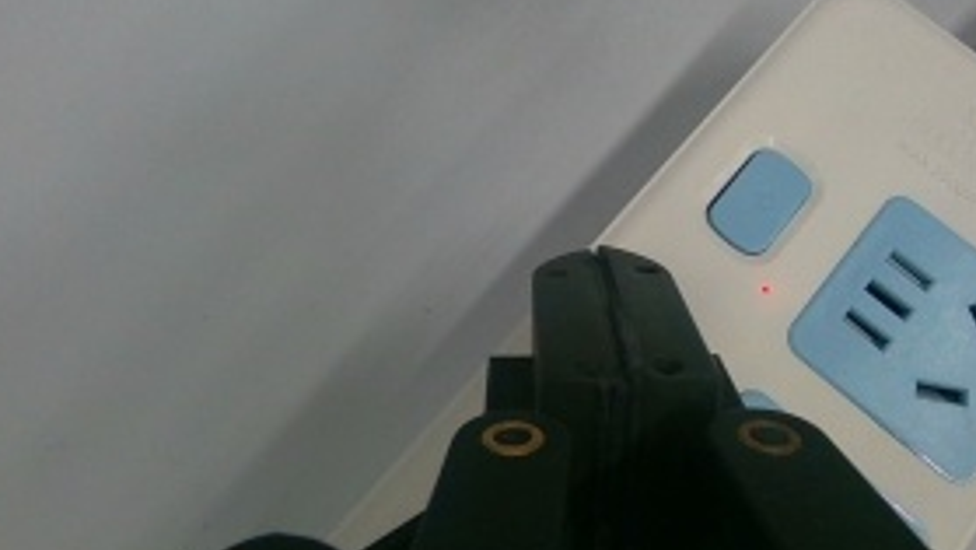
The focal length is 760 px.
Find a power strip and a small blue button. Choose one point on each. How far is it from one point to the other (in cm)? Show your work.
Power strip: pixel (897, 229), depth ~ 12.3 cm
Small blue button: pixel (753, 208), depth ~ 12.3 cm
Offset across the image ~ 2.4 cm
Depth offset = 12.3 - 12.3 = 0.0 cm
Straight-line distance = sqrt(offset across the image**2 + depth offset**2) = sqrt(2.4**2 + 0.0**2) = 2.4 cm
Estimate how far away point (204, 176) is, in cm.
15.0
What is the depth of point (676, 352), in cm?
8.2
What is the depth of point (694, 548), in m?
0.08
